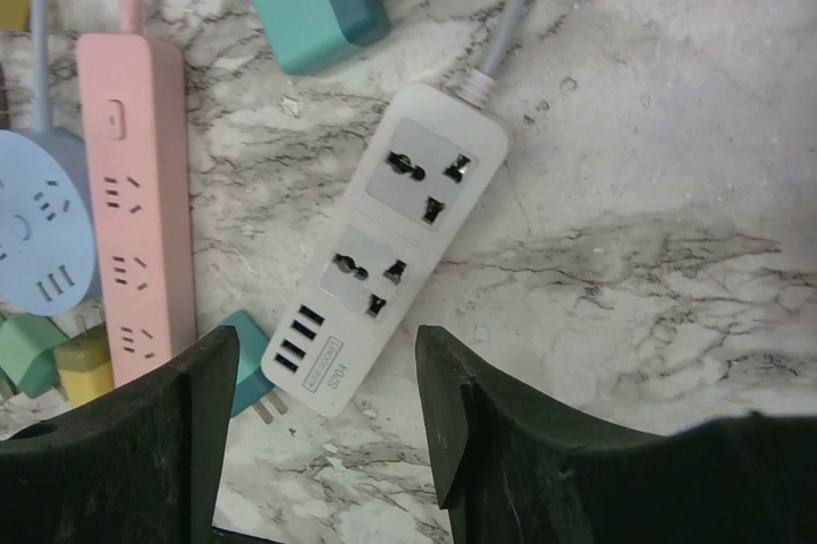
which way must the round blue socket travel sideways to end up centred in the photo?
Right
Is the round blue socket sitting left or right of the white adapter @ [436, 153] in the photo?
Left
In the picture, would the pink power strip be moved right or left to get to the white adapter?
Right
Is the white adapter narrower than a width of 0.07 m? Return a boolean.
True
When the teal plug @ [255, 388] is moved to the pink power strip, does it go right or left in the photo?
Left
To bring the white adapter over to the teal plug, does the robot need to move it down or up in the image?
Down
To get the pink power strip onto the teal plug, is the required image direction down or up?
Down
